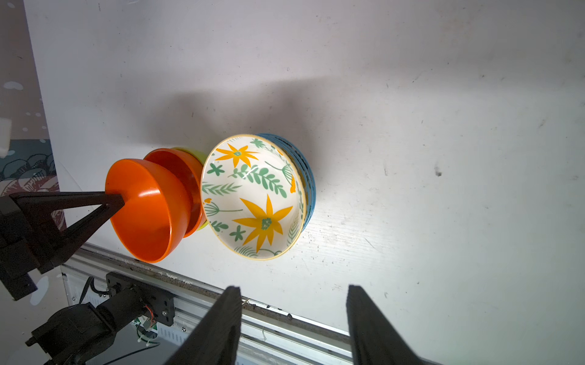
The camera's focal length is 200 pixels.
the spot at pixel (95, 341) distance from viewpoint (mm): 341
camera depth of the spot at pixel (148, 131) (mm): 360
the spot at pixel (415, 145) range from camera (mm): 229
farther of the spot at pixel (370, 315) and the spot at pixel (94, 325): spot at pixel (94, 325)
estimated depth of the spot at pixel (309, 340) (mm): 320
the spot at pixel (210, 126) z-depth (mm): 315
